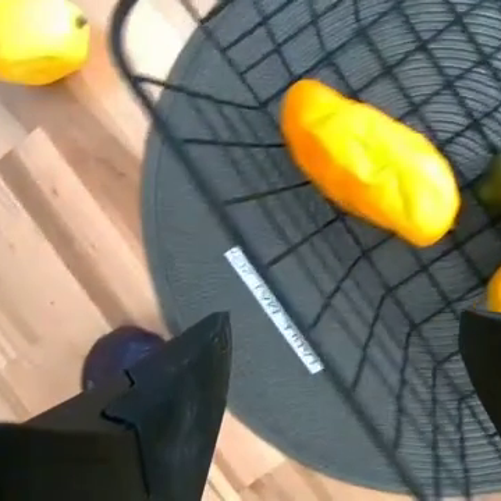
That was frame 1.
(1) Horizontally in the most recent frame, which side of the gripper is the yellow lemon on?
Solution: left
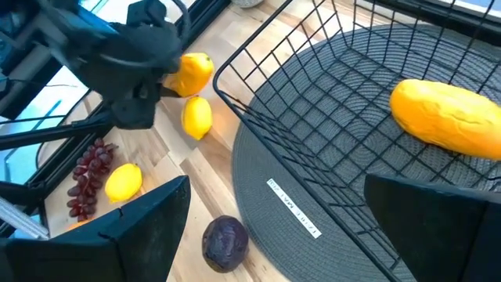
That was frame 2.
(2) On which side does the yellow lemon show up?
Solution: left
